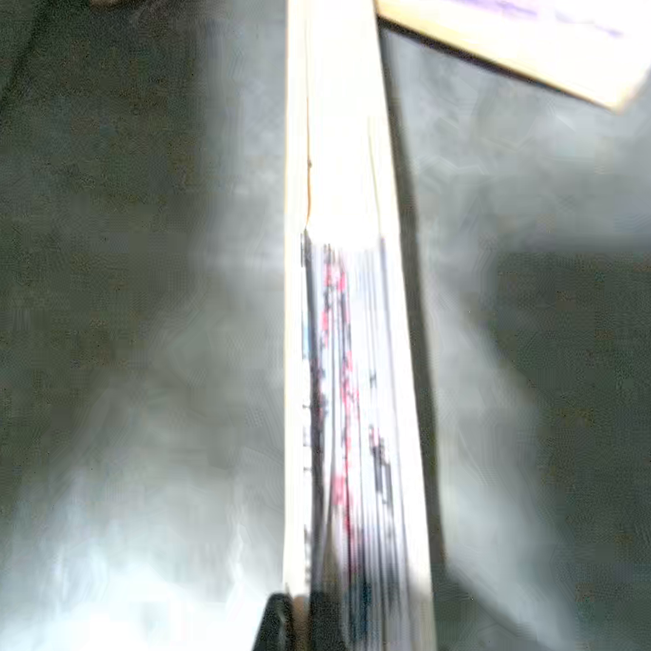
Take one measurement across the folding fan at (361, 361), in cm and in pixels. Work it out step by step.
Actual size ≈ 3.5 cm
Edges: (285, 367), (411, 358)
Size in the image = √((411 − 285)² + (367 − 358)²) = 126 px
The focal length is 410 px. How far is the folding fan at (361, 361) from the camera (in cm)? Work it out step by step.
Depth = focal length × actual size / size in the image = 410 × 3.5 / 126 = 11.4 cm
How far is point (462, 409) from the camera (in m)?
0.118
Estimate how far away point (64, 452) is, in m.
0.118
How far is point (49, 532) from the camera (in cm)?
11.2
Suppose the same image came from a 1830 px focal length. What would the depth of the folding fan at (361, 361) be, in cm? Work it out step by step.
Depth = focal length × actual size / size in the image = 1830 × 3.5 / 126 = 50.8 cm
